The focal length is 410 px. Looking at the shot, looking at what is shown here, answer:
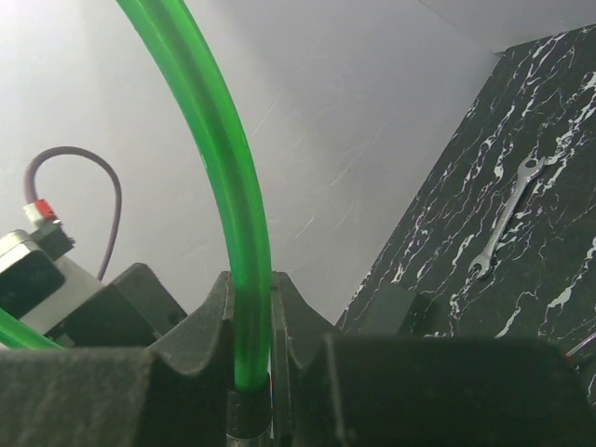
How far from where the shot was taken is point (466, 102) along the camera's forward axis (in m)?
0.833

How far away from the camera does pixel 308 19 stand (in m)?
0.740

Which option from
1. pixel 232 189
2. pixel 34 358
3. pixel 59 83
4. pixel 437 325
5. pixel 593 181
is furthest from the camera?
pixel 59 83

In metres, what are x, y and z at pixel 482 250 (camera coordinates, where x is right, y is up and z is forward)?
(0.249, -0.036, 0.570)

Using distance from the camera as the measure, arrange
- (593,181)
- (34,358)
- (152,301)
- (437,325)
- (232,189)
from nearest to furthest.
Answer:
1. (34,358)
2. (232,189)
3. (152,301)
4. (593,181)
5. (437,325)

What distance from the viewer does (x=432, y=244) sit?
67.6 centimetres

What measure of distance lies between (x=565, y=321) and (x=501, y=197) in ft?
0.706

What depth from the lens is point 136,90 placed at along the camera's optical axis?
28.01 inches

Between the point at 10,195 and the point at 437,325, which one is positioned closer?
the point at 437,325

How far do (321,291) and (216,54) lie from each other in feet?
1.693

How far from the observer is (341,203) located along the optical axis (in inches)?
32.92

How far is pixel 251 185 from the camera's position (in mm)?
106

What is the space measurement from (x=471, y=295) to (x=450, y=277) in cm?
5.4

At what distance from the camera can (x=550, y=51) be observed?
0.649 metres

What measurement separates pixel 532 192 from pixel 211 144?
550 millimetres

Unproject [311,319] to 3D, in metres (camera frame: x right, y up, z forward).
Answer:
(0.003, -0.024, 0.099)

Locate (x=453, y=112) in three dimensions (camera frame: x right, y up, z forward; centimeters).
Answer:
(30.8, 22.2, 83.3)

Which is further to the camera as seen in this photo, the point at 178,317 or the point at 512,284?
the point at 512,284

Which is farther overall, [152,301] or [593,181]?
[593,181]

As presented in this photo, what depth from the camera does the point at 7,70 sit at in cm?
66.3

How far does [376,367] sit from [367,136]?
0.807 m

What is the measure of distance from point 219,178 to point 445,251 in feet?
1.935

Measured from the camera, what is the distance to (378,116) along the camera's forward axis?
2.650ft
